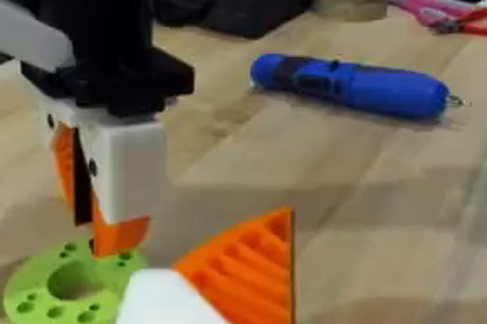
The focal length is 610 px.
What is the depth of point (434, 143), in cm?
57.5
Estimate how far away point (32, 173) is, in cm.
51.8
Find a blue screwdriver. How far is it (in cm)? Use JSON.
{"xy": [403, 94], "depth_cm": 59.1}
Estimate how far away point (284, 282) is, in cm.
16.5
